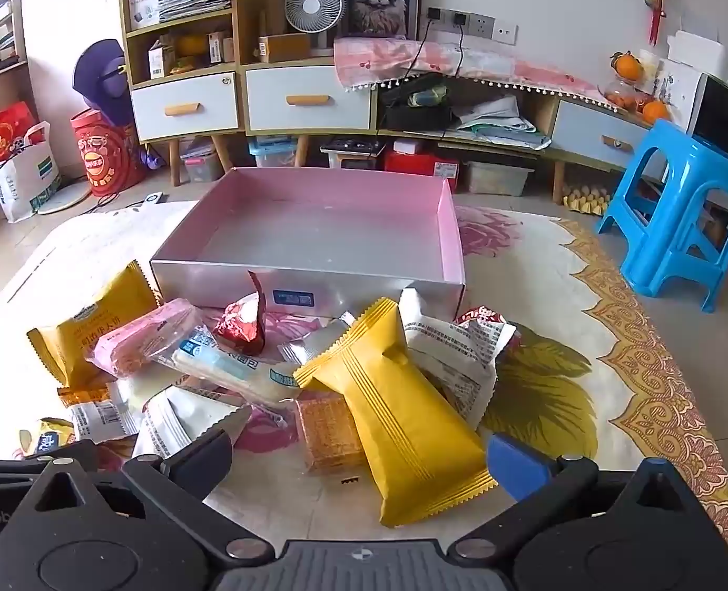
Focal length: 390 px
The estimated depth of the empty pink box at [310, 221] from the camera is forty-two centimetres.
Seen from the camera, the spot at pixel [230, 43] lies at a depth of one hundred one centimetres.
Going straight from the empty pink box at [310, 221] to the spot at pixel [463, 158] covers ninety centimetres.
The distance between the lens and the spot at pixel [213, 446] is ten centimetres.
Along the camera's viewing axis, the spot at pixel [526, 247] is forty centimetres out.
